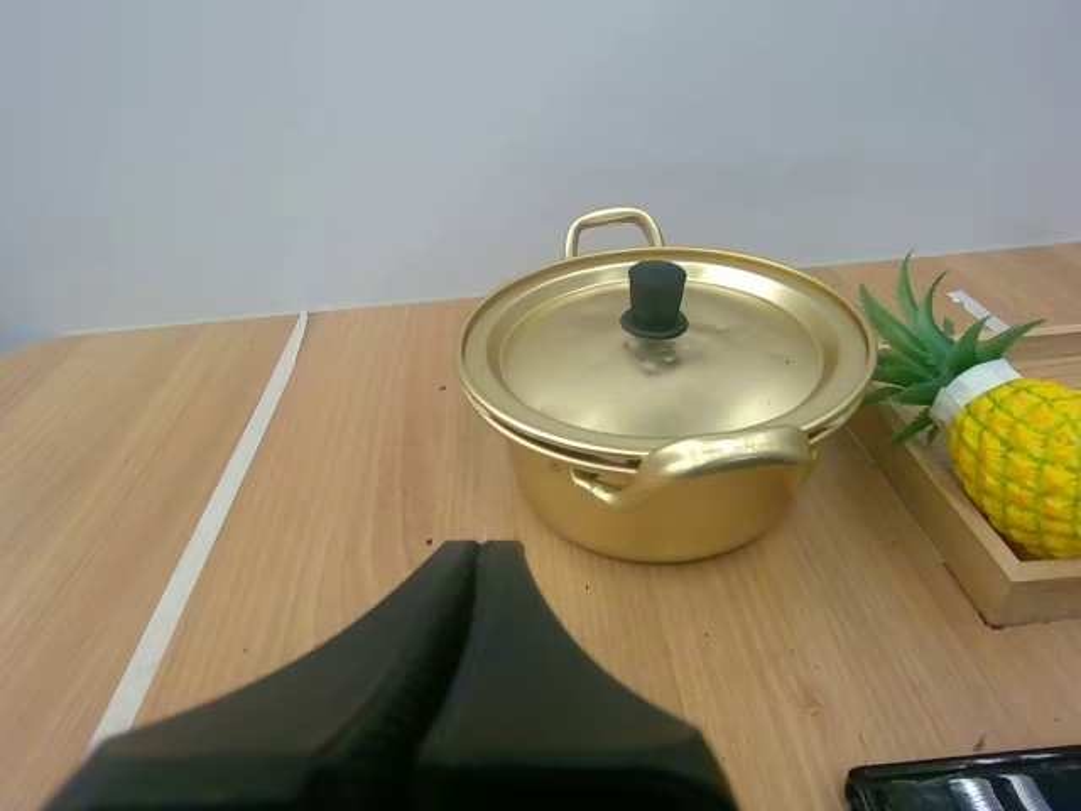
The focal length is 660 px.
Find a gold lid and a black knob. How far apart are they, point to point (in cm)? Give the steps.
Gold lid: pixel (771, 350), depth ≈ 26.0 cm
Black knob: pixel (654, 316), depth ≈ 26.5 cm
Offset in the image plane ≈ 4.8 cm
Depth offset = 26.5 - 26.0 = 0.5 cm
Straight-line distance = sqrt(offset in the image plane^2 + depth offset^2) = sqrt(4.8^2 + 0.5^2) = 4.8 cm
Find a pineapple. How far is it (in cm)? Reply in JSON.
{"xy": [1015, 426], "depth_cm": 23.3}
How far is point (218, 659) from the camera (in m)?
0.244
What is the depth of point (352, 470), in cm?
33.1
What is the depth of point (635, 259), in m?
0.334
